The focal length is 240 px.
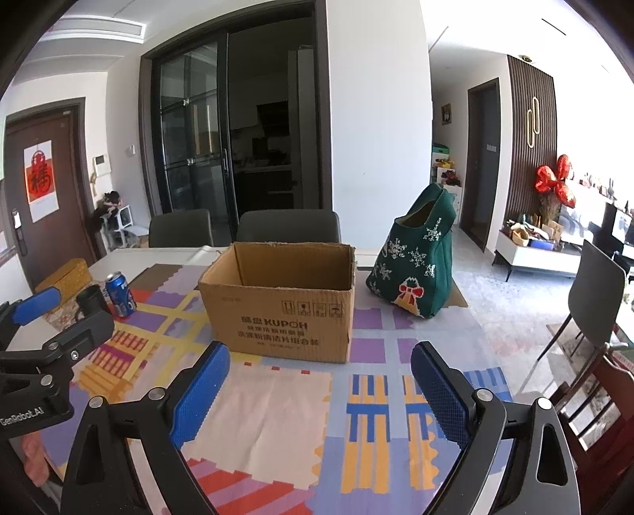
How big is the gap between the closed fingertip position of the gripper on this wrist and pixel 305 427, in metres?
0.232

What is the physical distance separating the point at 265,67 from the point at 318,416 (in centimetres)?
382.6

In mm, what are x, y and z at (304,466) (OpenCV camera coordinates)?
(-20, 238, 231)

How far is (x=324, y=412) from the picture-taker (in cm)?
30.4

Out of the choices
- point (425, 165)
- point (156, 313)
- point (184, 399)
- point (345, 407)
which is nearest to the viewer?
point (184, 399)

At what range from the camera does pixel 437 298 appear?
432mm

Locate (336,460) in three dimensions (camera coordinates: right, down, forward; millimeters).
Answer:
(19, 233, 237)

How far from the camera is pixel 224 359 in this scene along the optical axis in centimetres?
10.4

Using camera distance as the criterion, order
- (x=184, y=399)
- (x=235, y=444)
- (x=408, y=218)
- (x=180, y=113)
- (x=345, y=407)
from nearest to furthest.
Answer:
1. (x=184, y=399)
2. (x=235, y=444)
3. (x=345, y=407)
4. (x=408, y=218)
5. (x=180, y=113)

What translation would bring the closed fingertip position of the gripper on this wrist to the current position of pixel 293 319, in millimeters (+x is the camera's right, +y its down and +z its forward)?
(-40, 28, 208)

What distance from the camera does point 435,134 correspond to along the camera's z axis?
11.719ft

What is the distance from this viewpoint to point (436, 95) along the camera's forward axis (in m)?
3.116

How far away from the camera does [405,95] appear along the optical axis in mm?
1061

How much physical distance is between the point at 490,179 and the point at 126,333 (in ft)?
12.116

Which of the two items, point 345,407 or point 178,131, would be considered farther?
point 178,131

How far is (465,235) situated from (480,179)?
2.843 ft

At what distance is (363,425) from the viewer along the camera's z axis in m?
0.282

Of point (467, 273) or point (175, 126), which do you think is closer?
point (175, 126)

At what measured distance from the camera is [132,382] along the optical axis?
31.6 centimetres

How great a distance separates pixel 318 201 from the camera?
5.449ft

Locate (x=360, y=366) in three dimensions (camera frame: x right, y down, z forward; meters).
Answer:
(0.065, 0.153, 0.376)

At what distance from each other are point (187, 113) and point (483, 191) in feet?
11.579

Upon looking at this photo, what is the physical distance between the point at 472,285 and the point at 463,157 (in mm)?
2129

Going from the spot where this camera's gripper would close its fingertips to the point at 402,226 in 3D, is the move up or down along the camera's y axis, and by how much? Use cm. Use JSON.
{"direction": "up", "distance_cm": 12.0}

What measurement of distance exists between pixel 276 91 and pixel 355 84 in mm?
2378

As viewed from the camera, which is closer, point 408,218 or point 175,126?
point 408,218

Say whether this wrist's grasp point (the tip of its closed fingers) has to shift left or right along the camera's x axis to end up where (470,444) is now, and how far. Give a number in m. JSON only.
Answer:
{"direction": "right", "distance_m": 0.042}
